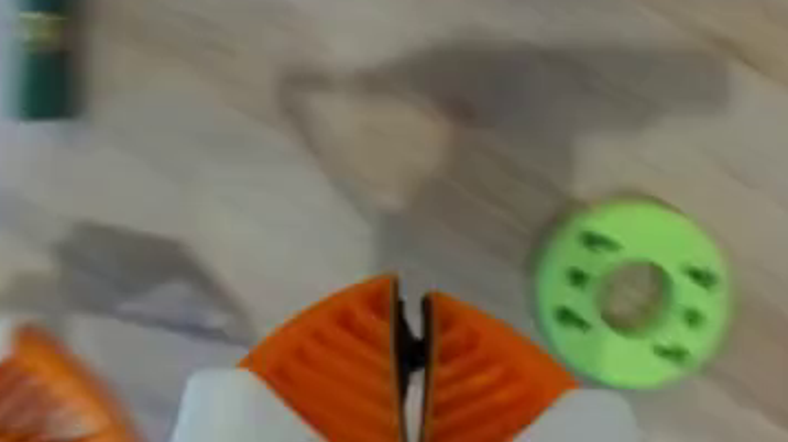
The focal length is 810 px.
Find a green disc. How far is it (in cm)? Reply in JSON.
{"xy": [626, 234], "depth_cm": 37.8}
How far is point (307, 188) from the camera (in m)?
0.395
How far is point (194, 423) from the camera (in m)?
0.143
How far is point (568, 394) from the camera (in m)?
0.151
